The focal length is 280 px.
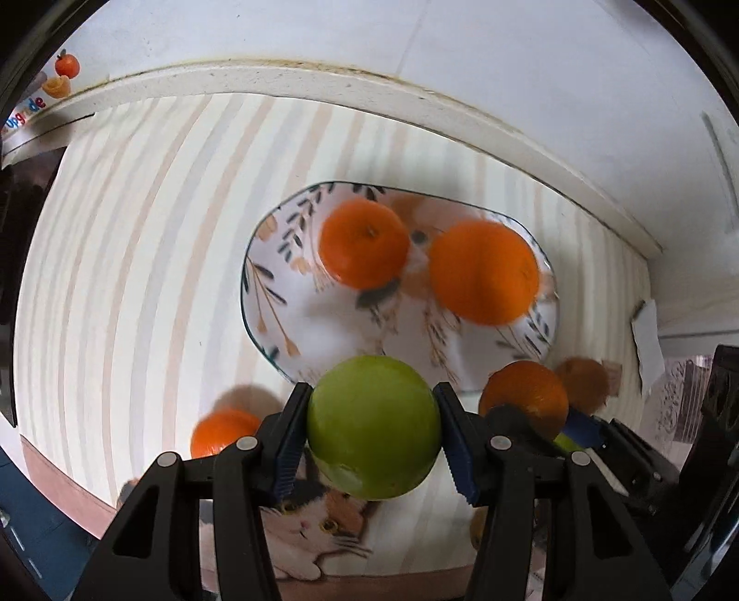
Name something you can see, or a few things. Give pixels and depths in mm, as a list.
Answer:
- striped cloth (139,259): 186 mm
- smaller orange (364,244): 170 mm
- larger orange (484,272): 165 mm
- dark-skinned orange (527,395): 122 mm
- green apple (373,426): 82 mm
- floral plate (273,296): 196 mm

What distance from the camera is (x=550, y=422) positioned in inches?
4.61

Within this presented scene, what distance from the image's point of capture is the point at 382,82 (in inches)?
8.02

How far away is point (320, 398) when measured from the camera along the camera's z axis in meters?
0.094

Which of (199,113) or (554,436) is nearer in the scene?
(554,436)

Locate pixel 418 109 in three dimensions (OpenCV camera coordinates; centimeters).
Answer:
(4.8, -20.7, 23.0)

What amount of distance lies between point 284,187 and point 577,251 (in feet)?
1.142

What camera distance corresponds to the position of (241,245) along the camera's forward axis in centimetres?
20.8

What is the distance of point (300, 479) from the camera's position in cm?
20.0

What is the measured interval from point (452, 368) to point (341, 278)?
0.381 feet

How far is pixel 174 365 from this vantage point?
0.614ft

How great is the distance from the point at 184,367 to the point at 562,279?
392 millimetres

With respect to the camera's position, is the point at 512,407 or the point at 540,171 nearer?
the point at 512,407

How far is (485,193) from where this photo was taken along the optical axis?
261mm

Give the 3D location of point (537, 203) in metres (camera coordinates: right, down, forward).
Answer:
(0.199, -0.132, 0.278)

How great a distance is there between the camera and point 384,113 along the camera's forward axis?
0.243 metres

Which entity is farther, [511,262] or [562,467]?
[511,262]

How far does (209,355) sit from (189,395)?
0.040 meters
